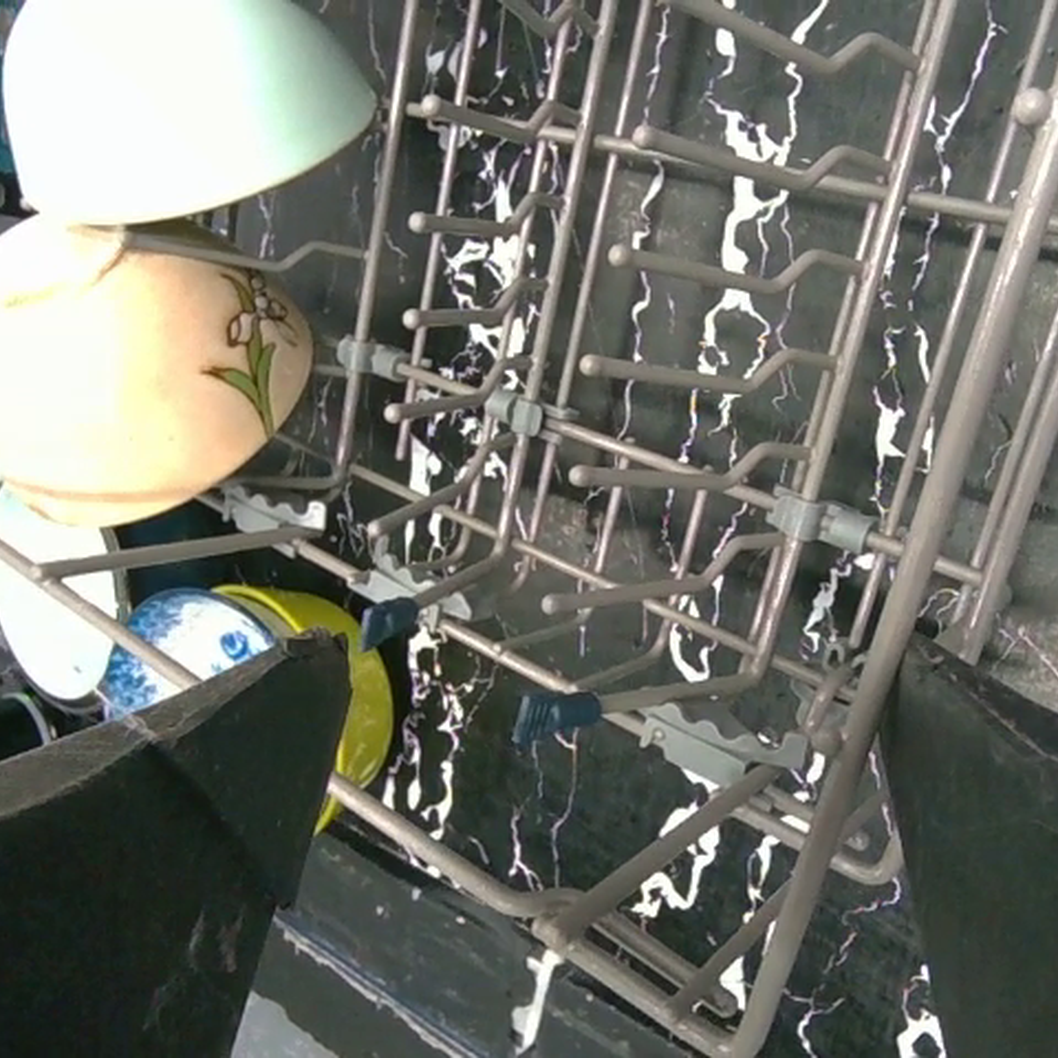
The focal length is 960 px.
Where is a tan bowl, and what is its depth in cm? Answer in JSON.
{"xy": [128, 351], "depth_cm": 29.7}
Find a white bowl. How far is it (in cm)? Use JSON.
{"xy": [181, 100], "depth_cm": 29.0}
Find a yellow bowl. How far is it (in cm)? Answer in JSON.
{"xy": [369, 732], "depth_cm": 39.6}
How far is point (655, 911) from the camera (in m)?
0.37
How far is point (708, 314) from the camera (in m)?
0.32
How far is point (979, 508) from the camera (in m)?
0.29
